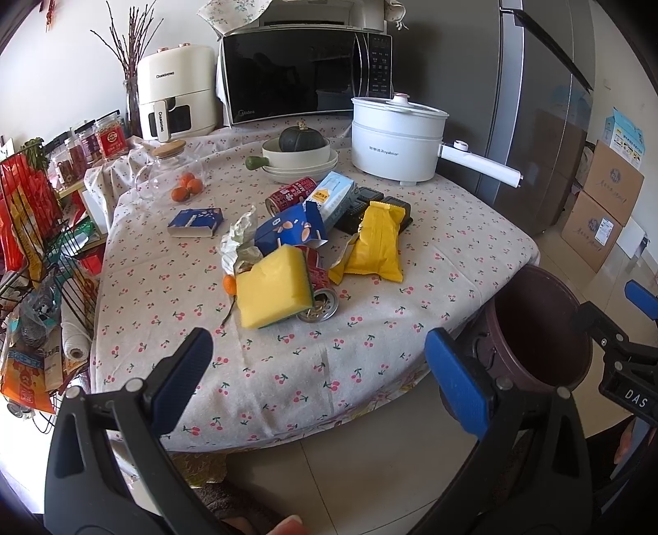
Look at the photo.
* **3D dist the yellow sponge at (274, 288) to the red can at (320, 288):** 0.05 meters
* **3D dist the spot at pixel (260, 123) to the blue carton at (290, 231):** 0.44 meters
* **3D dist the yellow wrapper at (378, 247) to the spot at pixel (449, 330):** 0.14 meters
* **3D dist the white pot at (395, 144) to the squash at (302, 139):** 0.19 meters
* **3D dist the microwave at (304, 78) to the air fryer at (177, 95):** 0.34 meters
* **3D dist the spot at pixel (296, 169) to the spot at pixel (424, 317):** 0.36 meters
